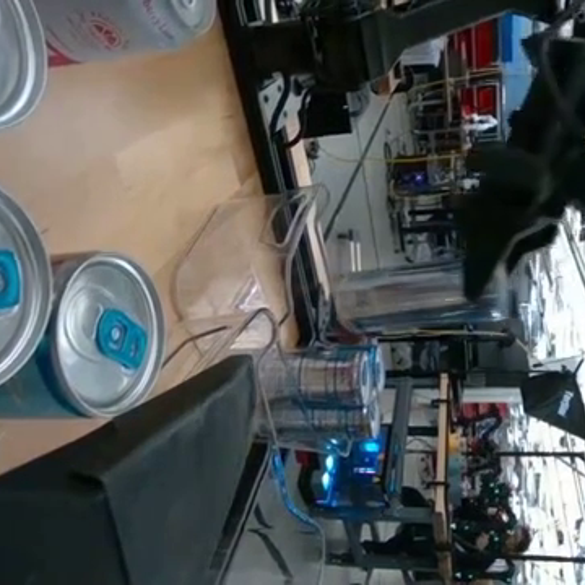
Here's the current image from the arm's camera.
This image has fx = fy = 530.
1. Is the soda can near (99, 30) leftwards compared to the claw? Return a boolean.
True
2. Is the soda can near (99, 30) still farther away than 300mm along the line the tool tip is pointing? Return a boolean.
False
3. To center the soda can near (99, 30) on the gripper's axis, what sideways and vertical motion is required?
Left 144mm, then up 85mm
